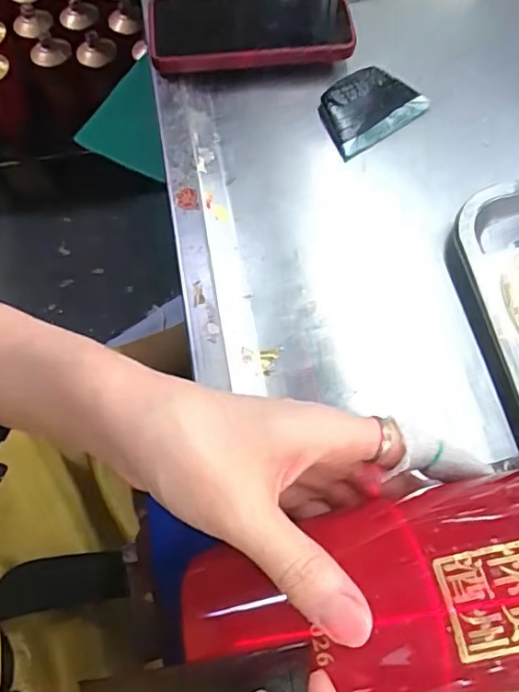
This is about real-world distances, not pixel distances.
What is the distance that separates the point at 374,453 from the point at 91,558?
0.222 meters

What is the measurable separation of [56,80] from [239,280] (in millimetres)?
866

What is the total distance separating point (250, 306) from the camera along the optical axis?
1.233 ft

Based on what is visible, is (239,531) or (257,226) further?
(257,226)

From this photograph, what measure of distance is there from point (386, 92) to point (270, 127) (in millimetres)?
103

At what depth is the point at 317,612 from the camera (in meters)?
0.188

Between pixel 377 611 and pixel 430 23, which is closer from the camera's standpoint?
pixel 377 611

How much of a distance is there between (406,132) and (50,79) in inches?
32.98

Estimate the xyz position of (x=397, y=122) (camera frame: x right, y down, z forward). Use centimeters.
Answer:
(11.2, -18.2, 43.9)

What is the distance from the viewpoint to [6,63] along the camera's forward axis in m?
0.977

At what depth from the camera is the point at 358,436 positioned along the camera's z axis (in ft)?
0.720

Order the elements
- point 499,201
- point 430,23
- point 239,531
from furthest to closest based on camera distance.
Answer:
point 430,23 → point 499,201 → point 239,531

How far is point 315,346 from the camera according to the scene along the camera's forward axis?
0.365 m

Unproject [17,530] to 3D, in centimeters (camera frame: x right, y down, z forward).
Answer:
(-15.2, 11.6, 33.8)

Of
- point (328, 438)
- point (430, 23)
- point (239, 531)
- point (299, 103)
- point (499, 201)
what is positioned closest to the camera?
point (239, 531)

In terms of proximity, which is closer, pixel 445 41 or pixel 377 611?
pixel 377 611

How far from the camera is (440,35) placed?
1.893 feet

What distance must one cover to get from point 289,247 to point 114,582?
0.260 meters

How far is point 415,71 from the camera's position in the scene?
59.5 cm

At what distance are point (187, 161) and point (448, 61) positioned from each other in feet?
1.211

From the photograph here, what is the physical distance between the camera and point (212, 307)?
0.368 meters

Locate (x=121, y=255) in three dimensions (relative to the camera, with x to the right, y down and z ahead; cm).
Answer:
(-32.2, -21.1, 125.4)

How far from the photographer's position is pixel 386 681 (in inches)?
7.47
